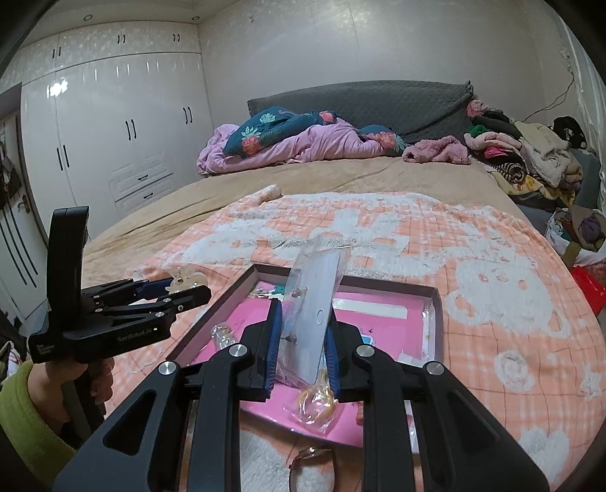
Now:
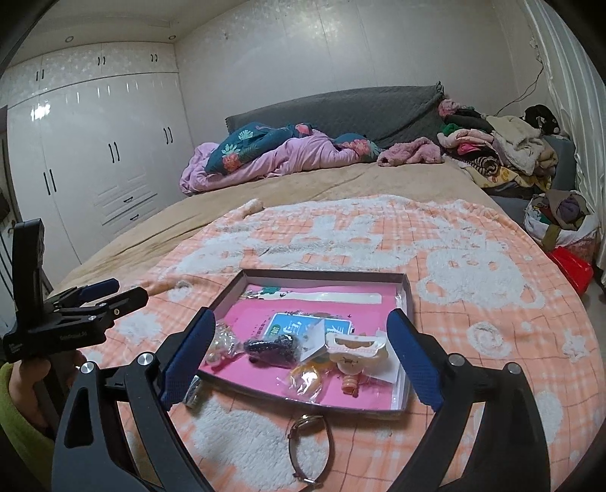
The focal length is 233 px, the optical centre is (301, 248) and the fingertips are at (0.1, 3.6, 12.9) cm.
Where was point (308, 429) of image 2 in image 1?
[313, 461]
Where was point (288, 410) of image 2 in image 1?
[292, 436]
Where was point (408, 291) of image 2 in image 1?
[438, 308]
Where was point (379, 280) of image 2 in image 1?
[406, 291]
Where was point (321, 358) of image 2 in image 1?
[336, 380]
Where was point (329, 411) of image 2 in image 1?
[339, 446]
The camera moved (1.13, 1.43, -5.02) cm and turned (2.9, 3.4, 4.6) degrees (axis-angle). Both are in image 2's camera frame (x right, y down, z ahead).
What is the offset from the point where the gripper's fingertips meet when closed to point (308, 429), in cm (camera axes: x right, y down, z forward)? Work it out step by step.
Same point in image 1: (313, 461)
Lens distortion: too large to triangulate
Depth by eye ~ 19.7 cm
Right of the camera ~ 0.8 cm
Down from the camera ~ 19.8 cm
Offset = (right, down, depth) - fingertips = (0.8, 19.8, 19.7) - (0.1, 3.6, 12.9) = (0.7, 16.2, 6.8) cm
Between the fingers? no
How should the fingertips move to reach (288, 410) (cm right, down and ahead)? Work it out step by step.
Same point in image 1: (292, 436)
Lens distortion: too large to triangulate
Depth by eye ~ 22.3 cm
Right of the camera ~ -1.5 cm
Down from the camera ~ 18.8 cm
Offset = (right, down, depth) - fingertips = (-1.5, 18.8, 22.3) - (0.1, 3.6, 12.9) = (-1.6, 15.2, 9.4) cm
Between the fingers? no
